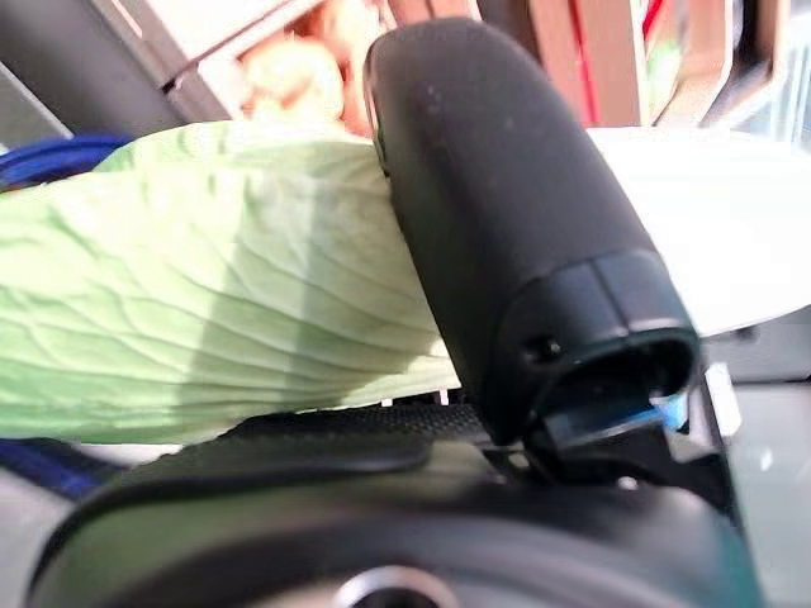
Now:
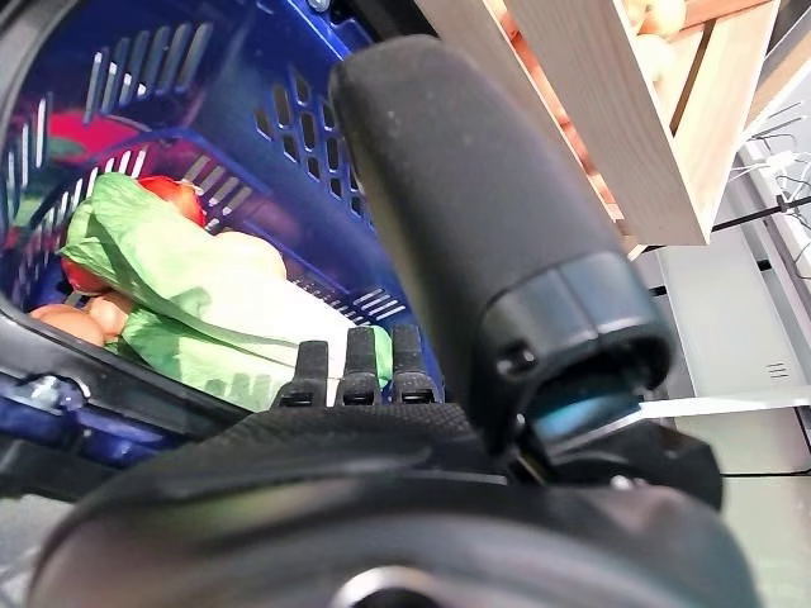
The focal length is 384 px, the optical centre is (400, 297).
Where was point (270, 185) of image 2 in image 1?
hidden
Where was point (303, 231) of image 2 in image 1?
hidden
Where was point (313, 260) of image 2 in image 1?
hidden
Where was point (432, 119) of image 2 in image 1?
moved
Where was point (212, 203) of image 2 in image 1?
hidden
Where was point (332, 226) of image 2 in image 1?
hidden
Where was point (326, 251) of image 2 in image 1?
hidden
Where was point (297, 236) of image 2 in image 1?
hidden
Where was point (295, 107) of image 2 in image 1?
hidden
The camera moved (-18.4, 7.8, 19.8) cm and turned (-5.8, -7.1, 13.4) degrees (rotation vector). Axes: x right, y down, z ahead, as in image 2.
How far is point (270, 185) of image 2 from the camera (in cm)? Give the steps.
In image 1: hidden, so can't triangulate
Depth ≈ 38.1 cm
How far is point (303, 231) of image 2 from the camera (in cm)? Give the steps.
In image 1: hidden, so can't triangulate
Depth ≈ 42.6 cm
